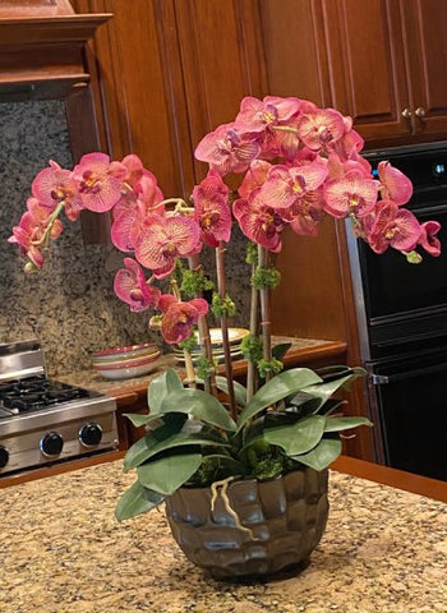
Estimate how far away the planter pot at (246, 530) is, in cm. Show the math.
Opposite edges: (172, 536), (328, 513)
Physical size ≈ 18.6 cm
Size in the image = √((328 − 172)² + (536 − 513)²) = 158 px
Focal length ≈ 940 px
Depth = focal length × physical size / size in the image = 940 × 18.6 / 158 = 110.7 cm
